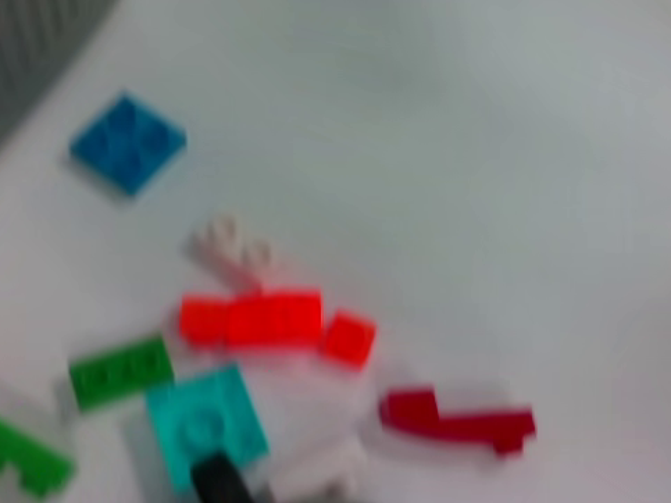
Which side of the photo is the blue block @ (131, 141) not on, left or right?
right

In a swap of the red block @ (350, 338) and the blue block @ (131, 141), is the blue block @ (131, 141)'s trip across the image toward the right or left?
right

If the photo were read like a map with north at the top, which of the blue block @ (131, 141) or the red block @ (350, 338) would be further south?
the red block

